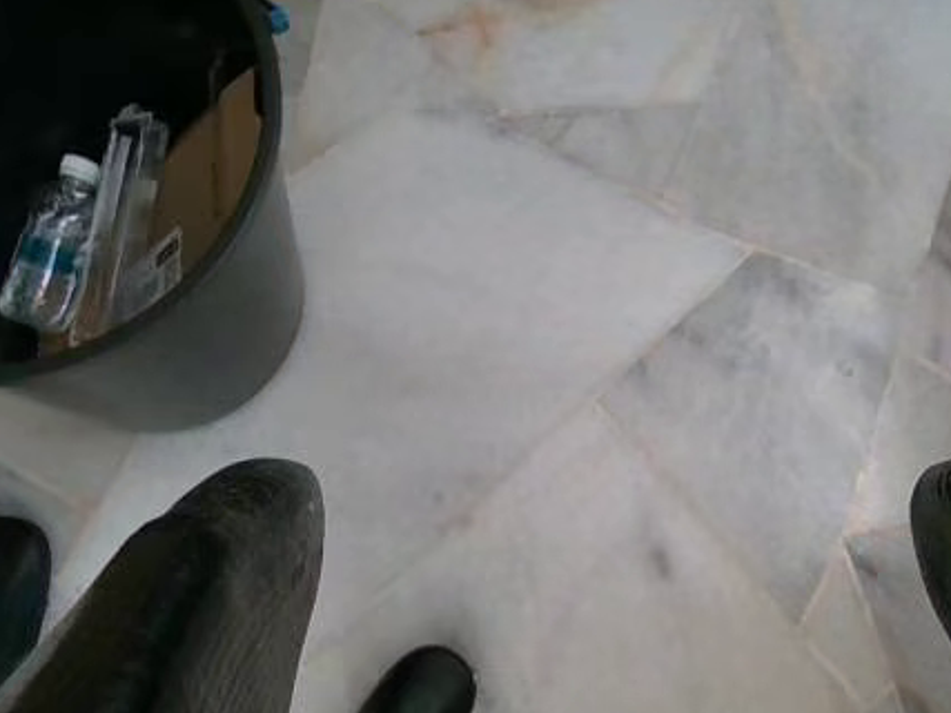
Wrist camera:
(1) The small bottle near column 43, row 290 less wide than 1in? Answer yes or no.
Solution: No.
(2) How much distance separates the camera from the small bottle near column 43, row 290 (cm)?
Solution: 65.9cm.
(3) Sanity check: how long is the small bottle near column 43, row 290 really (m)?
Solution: 0.129m.
